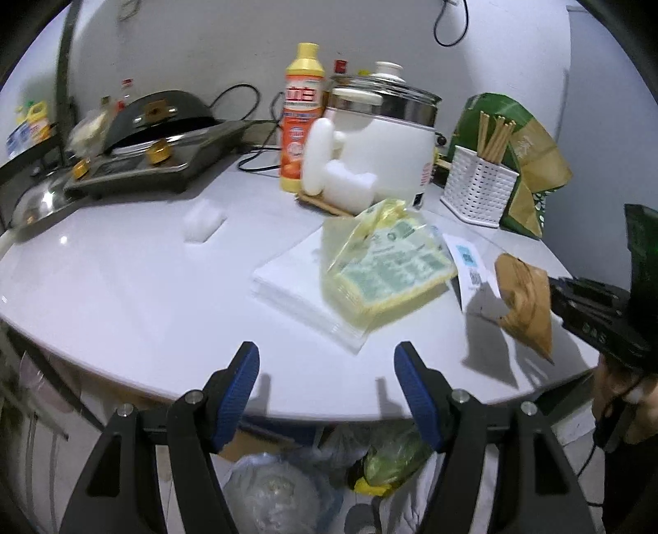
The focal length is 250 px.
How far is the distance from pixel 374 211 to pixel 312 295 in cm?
9.8

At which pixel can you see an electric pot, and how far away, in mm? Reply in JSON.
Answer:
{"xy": [383, 140], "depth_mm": 276}

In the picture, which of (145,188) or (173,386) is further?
(145,188)

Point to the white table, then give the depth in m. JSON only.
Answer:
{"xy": [123, 288], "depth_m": 0.192}

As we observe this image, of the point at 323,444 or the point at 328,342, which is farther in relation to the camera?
the point at 323,444

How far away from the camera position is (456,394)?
2.88 inches

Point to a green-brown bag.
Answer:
(531, 164)

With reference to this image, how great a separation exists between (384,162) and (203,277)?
0.252 m

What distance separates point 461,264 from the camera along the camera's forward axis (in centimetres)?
23.8

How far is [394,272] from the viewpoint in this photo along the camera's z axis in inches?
7.89

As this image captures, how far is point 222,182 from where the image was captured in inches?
15.55

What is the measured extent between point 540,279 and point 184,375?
0.813 feet

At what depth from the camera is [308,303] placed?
20.1 centimetres

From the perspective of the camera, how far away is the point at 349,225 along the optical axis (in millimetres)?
199

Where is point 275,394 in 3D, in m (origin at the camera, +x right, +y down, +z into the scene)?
(-0.031, 0.072, 0.146)

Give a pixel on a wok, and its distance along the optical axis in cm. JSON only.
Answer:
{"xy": [165, 132], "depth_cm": 36.0}

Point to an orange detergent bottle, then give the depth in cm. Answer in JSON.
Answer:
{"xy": [300, 119], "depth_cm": 29.6}

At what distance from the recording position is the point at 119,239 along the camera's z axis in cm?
25.0

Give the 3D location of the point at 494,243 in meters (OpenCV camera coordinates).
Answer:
(0.273, -0.060, 0.339)

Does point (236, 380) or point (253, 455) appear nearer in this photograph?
point (236, 380)

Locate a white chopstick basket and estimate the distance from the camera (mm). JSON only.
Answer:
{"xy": [479, 189], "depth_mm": 332}

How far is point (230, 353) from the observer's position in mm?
163

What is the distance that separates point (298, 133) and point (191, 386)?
1.072ft
